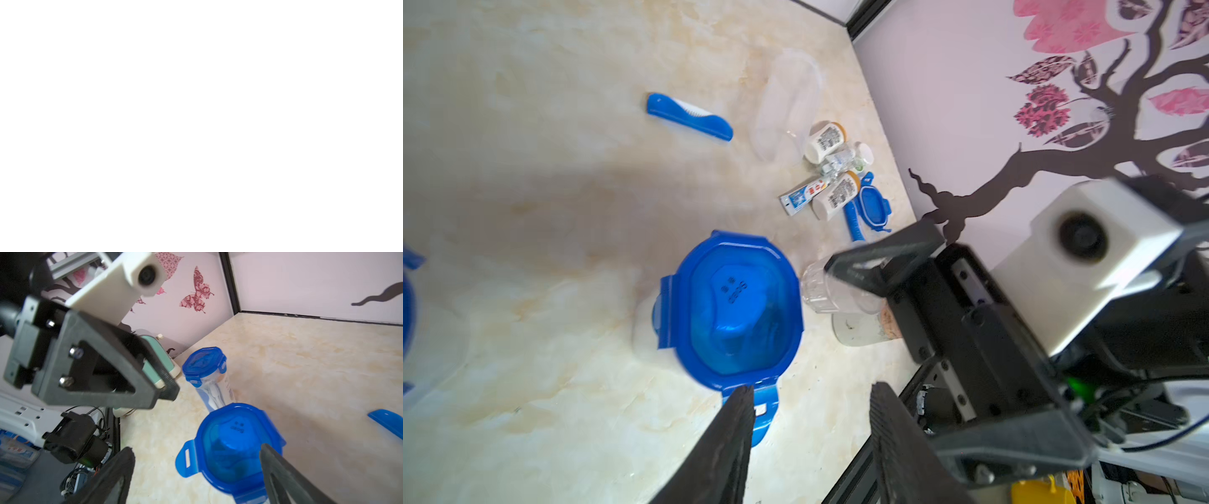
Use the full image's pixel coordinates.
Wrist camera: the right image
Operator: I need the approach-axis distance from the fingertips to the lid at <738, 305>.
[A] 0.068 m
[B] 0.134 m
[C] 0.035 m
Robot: [A] 0.068 m
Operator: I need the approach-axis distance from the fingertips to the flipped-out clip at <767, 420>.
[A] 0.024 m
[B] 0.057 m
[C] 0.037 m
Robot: [C] 0.037 m
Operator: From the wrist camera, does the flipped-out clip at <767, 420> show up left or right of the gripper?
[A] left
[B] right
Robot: [A] left
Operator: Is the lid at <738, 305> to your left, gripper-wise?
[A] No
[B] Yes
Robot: [B] Yes
